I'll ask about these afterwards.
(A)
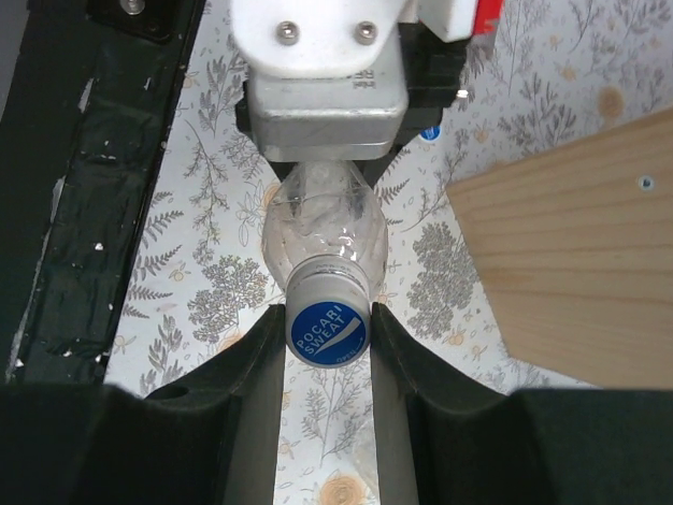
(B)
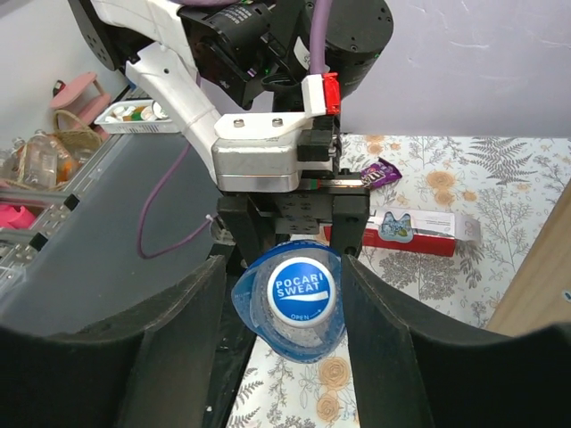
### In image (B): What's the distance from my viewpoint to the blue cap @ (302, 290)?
approx. 14.6 centimeters

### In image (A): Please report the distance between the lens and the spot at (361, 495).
approx. 6.0 centimeters

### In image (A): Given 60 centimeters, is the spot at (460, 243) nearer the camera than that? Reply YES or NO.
YES

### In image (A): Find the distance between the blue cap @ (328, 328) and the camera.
approx. 13.7 centimeters

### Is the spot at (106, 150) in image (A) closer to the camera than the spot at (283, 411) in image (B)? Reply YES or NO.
YES

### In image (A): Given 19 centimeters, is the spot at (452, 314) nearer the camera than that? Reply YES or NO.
NO

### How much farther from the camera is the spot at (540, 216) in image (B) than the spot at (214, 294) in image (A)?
13.2 centimeters

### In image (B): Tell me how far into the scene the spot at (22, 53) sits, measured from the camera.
approx. 207.2 centimeters

